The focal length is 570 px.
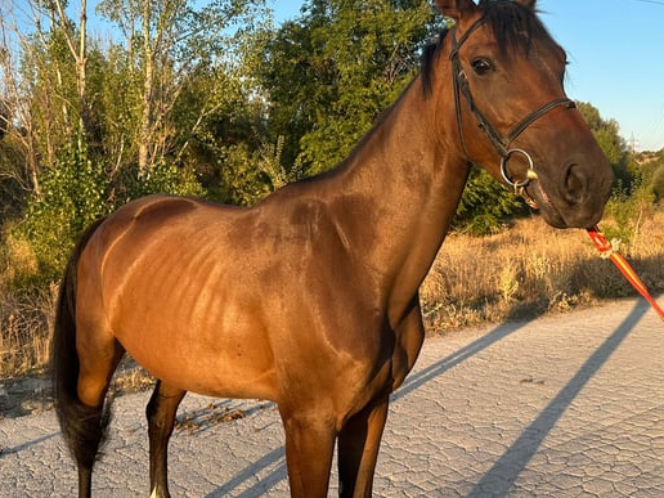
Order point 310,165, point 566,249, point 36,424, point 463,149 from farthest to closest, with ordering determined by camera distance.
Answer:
point 310,165 > point 566,249 > point 36,424 > point 463,149

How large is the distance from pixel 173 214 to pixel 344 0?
1762cm

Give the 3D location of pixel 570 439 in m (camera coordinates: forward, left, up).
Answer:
(4.16, -1.66, -1.32)

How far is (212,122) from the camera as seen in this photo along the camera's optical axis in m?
17.1

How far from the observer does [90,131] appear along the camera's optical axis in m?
11.5

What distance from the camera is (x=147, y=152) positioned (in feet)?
39.8

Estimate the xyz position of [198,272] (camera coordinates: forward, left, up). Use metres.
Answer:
(2.21, 0.52, -0.09)

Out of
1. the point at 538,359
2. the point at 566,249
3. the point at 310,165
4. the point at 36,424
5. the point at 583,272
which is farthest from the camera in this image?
the point at 310,165

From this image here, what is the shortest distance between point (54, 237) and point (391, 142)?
288 inches

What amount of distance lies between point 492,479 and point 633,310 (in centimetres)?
571

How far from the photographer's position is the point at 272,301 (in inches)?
74.9

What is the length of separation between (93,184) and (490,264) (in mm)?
6536

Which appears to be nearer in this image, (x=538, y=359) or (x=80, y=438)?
(x=80, y=438)

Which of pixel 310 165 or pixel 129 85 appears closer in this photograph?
pixel 129 85

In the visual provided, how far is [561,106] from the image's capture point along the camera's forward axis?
1450mm

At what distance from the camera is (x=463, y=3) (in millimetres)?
1631

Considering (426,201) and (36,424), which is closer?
(426,201)

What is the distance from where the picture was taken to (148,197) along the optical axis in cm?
318

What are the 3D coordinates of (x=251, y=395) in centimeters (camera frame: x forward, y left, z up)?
(213, 30, -53)

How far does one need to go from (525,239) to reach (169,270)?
1390 centimetres

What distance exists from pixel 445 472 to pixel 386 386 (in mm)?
1962

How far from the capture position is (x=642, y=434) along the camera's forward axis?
422 centimetres

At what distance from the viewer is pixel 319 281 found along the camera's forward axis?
6.03 feet
